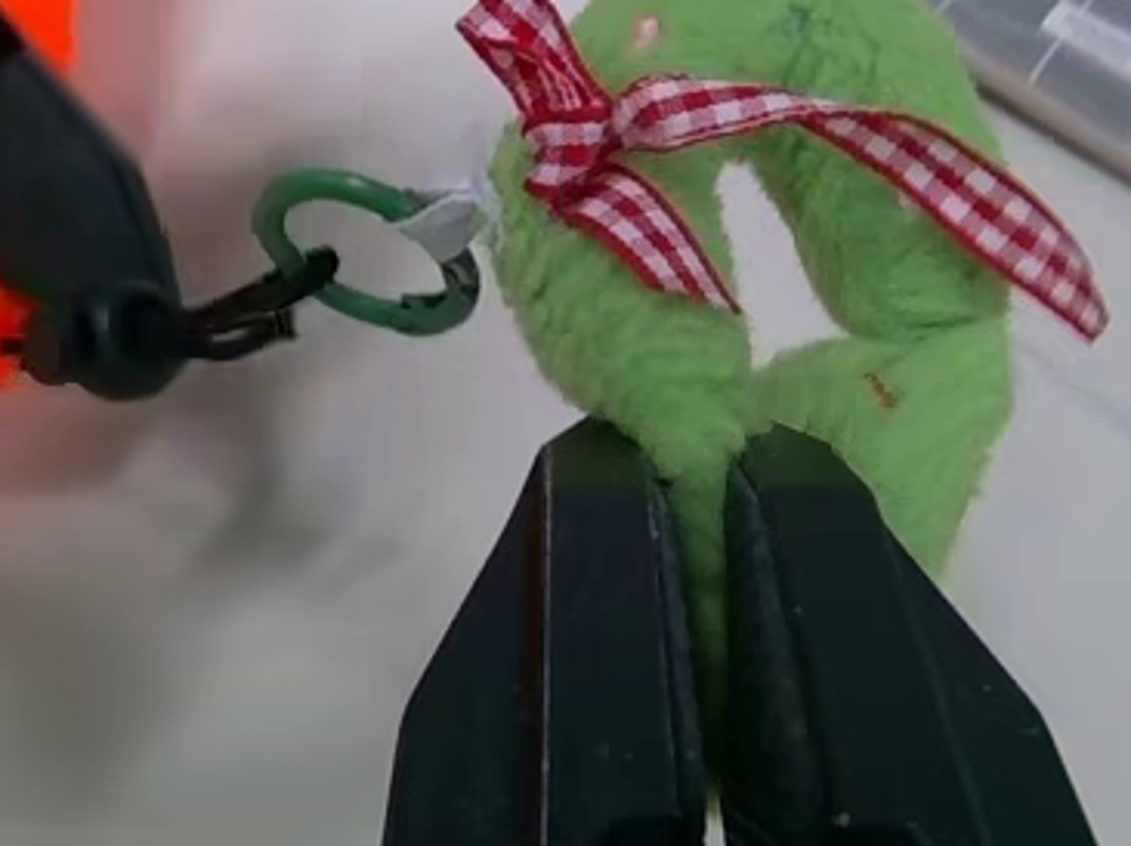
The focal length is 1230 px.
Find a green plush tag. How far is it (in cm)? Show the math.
Pixel: (808, 230)
Edges: (550, 383), (1008, 166)
Size in pixels = √((1008 - 550)² + (383 - 166)²) = 507 px
True size ≈ 4.2 cm
Distance = focal length × true size / size in pixels = 1230 × 4.2 / 507 = 10.2 cm
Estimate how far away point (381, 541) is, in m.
0.198
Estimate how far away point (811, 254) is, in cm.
11.0
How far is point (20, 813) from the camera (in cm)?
15.0
